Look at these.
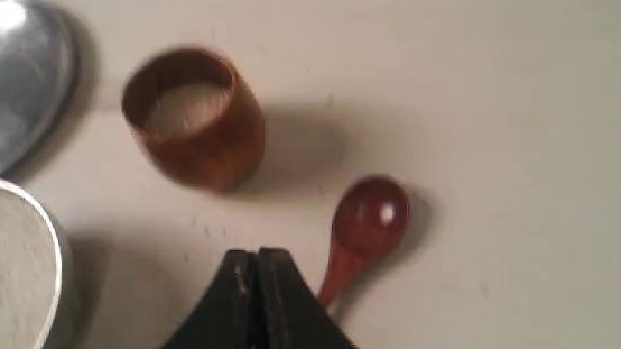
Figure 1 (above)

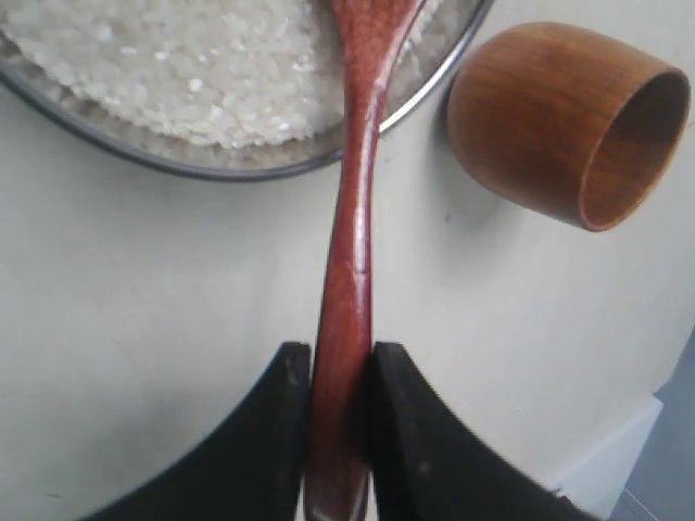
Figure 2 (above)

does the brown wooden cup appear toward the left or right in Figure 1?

left

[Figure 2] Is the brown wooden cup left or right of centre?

right

